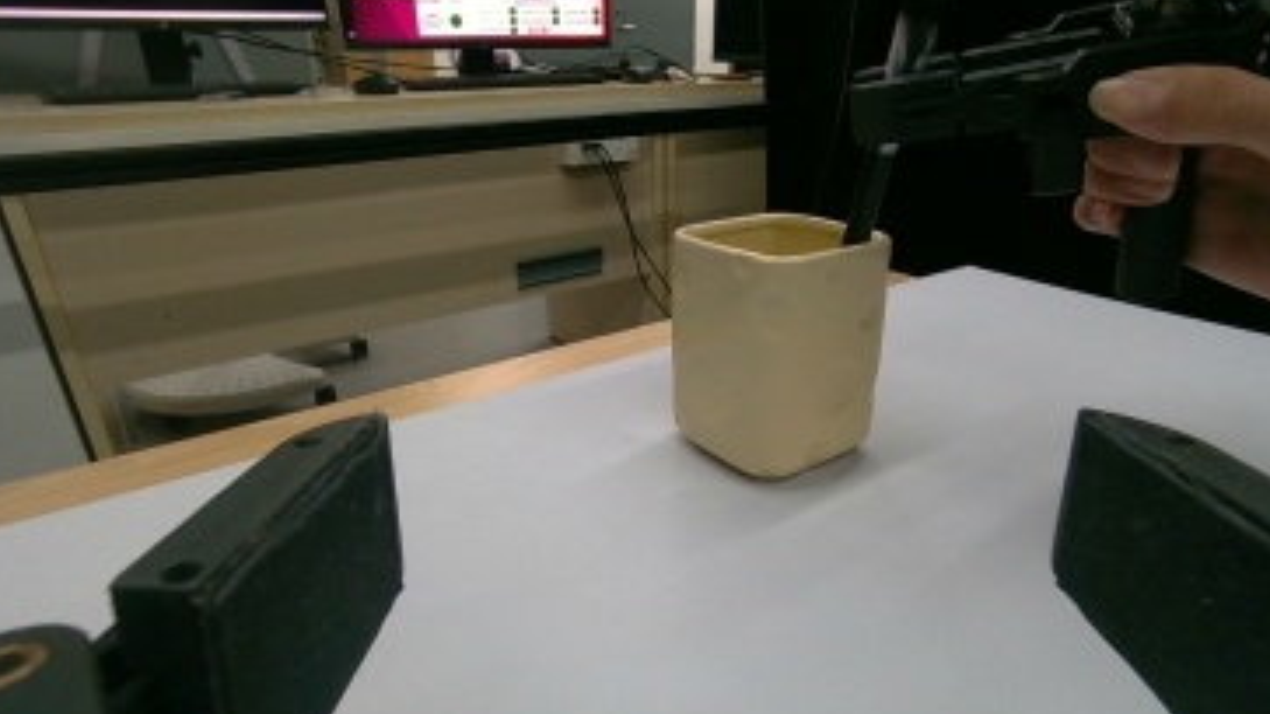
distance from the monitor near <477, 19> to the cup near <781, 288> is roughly 1.671 metres
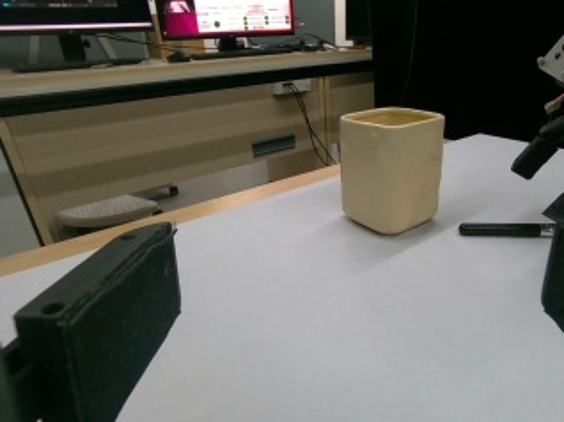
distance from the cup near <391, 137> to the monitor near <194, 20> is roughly 1.656 metres
